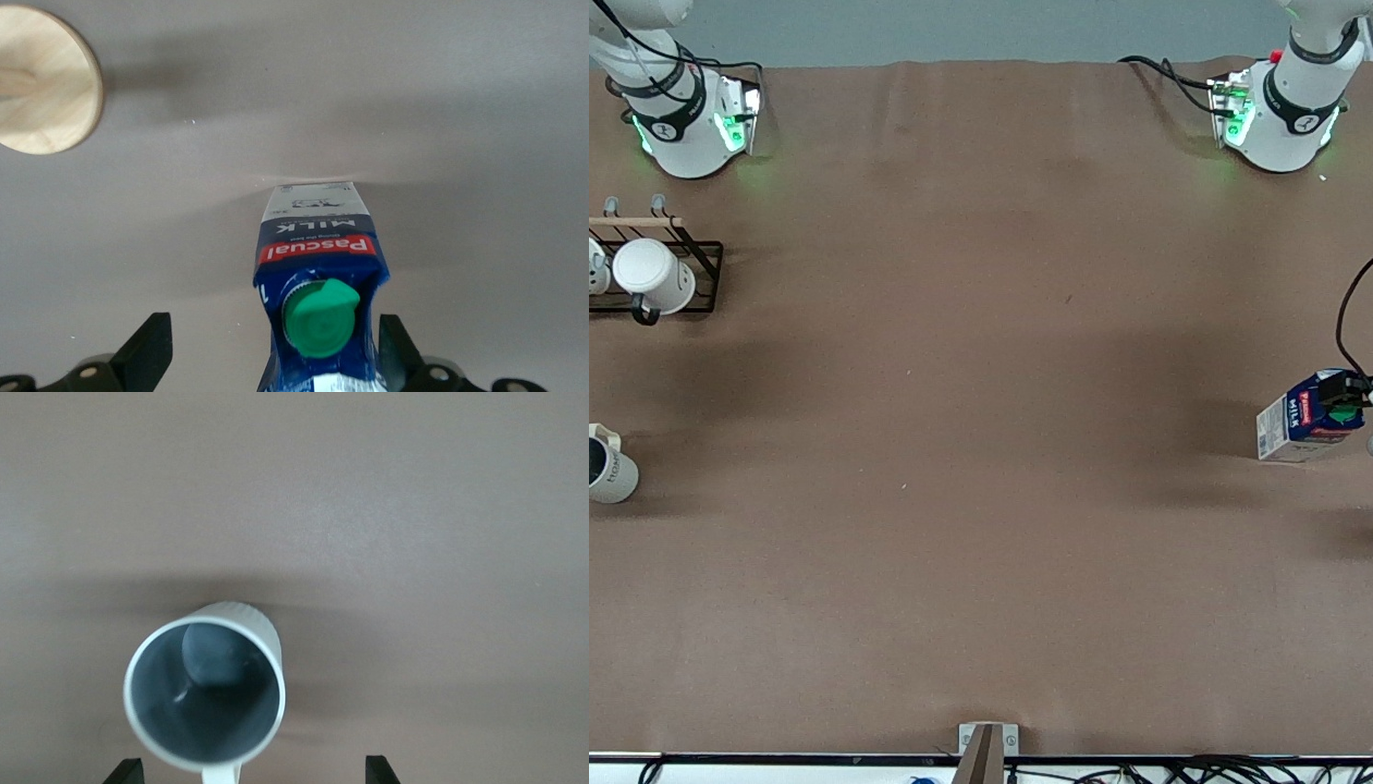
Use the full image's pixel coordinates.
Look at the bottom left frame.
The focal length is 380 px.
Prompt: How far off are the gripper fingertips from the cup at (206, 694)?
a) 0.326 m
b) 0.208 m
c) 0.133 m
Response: c

